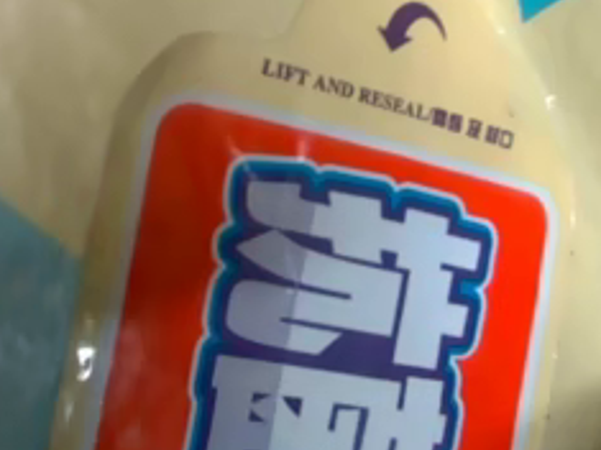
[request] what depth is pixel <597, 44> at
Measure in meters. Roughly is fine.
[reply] ~0.08 m
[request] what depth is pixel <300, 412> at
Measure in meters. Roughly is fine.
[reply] ~0.07 m
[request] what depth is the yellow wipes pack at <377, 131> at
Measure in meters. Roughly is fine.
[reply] ~0.07 m
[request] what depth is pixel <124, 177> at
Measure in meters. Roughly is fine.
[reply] ~0.06 m
